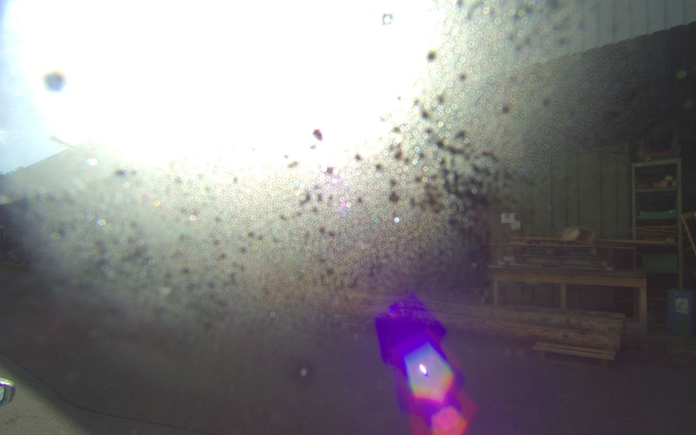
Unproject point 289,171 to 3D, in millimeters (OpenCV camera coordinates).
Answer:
(-2880, -2215, 19806)

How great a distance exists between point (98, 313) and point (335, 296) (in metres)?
4.91

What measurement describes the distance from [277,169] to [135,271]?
8.08 m

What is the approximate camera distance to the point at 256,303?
8.83 meters

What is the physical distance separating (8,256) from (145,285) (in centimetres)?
2442

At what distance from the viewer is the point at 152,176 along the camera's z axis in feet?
78.7

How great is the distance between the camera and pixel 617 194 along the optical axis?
6646 mm

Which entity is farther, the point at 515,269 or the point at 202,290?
the point at 202,290

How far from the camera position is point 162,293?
35.2ft

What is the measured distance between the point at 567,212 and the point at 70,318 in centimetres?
950

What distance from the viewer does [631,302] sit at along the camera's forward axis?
20.8 feet

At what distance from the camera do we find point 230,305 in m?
8.67

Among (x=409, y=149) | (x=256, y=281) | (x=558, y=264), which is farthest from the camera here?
(x=409, y=149)

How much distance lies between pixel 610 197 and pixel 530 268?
2085 millimetres

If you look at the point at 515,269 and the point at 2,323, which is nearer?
the point at 515,269

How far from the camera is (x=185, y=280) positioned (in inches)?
539

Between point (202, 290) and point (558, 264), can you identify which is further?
point (202, 290)

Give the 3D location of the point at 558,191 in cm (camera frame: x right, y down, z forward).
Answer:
(396, -48, 721)

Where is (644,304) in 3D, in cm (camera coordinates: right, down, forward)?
(428, 121, 546)

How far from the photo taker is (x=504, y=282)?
6382 mm

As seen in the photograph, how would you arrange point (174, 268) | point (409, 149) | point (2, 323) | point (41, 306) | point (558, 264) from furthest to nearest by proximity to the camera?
point (174, 268), point (409, 149), point (41, 306), point (2, 323), point (558, 264)

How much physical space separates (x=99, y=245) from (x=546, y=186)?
17052 mm

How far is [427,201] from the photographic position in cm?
1197
